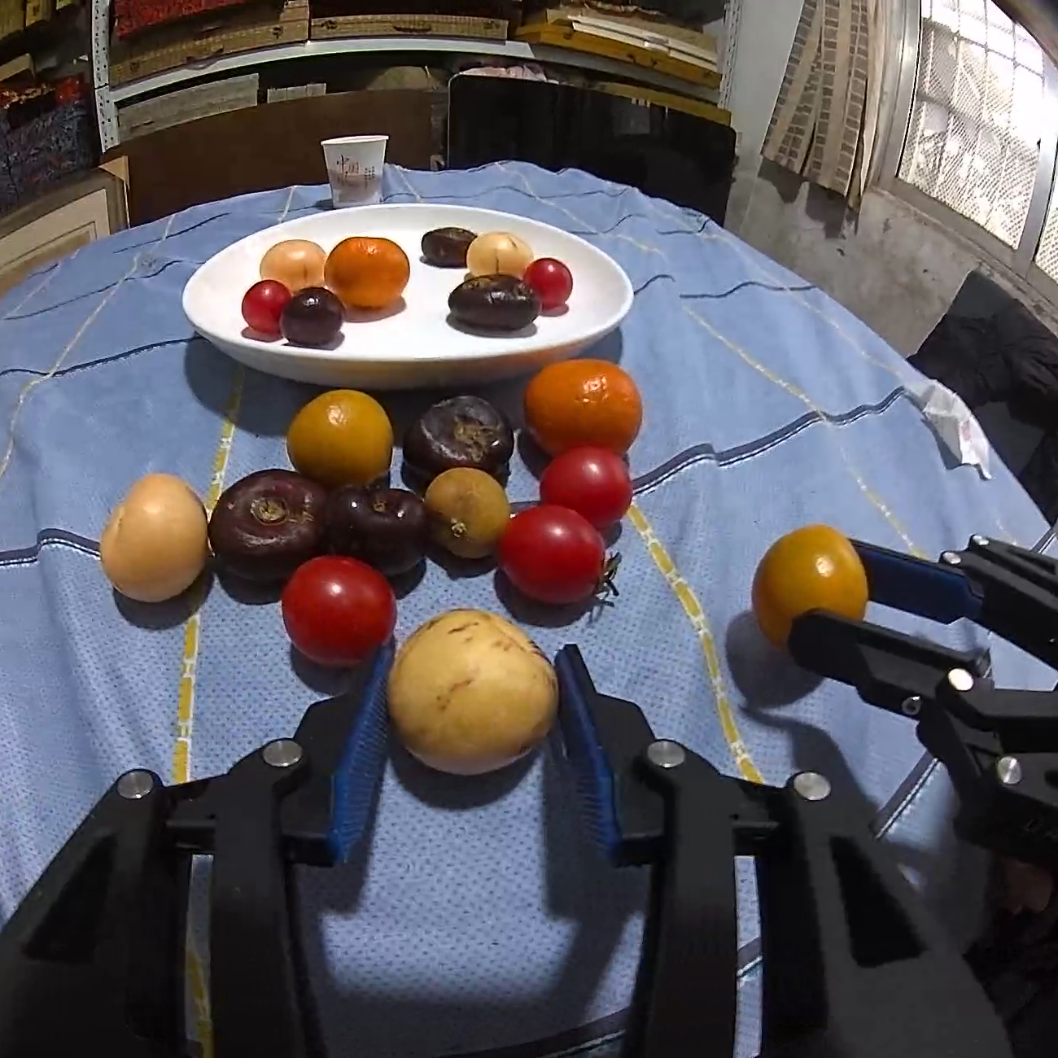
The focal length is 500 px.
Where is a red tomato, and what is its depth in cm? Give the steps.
Pixel: (337, 608)
Endpoints: (281, 611), (395, 611)
Apparent size = 395 - 281 = 114 px
Real size ≈ 3.0 cm
Depth = focal length * real size / apparent size = 500 * 3.0 / 114 = 13.2 cm
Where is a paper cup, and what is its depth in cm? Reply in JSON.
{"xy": [355, 159], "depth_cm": 40.5}
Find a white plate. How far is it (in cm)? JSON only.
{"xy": [436, 358], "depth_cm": 17.4}
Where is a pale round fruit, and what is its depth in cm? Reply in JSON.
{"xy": [155, 534], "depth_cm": 12.8}
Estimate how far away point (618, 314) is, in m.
0.217
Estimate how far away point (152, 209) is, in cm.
89.5
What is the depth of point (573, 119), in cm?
101.2
